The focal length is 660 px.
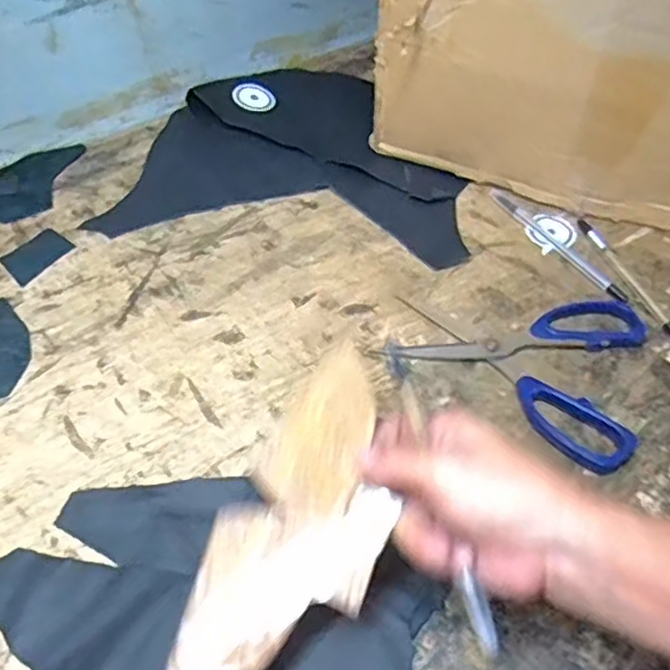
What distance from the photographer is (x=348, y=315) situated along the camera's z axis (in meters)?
0.49

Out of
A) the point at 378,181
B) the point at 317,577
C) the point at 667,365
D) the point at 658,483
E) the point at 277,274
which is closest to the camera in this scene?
the point at 317,577

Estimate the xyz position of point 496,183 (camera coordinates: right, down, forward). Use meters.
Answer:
(0.136, -0.128, 0.562)

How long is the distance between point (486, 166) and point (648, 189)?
0.13 meters

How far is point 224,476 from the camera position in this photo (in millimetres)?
403

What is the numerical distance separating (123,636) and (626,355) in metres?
0.36

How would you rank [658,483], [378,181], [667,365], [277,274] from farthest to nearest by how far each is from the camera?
[378,181], [277,274], [667,365], [658,483]

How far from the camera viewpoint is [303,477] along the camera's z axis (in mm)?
336

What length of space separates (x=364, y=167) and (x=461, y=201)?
89 mm

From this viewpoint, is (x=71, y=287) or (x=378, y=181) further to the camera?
(x=378, y=181)

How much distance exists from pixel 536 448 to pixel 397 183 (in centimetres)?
26.1

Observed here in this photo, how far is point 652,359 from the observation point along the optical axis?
461 millimetres

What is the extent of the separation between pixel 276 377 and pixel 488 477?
195 millimetres

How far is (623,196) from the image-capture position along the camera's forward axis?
0.53 m

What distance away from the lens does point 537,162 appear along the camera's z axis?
53.1 cm

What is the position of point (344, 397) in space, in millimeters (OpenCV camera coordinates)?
(5, 33, 353)

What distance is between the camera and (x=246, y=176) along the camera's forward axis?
589 millimetres

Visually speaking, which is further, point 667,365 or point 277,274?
point 277,274

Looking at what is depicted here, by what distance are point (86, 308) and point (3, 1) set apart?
0.25 m

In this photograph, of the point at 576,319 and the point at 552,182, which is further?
the point at 552,182

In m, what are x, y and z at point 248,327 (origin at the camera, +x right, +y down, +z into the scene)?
(-0.063, -0.006, 0.479)

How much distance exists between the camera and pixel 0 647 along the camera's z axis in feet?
1.12

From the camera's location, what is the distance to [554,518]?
280mm
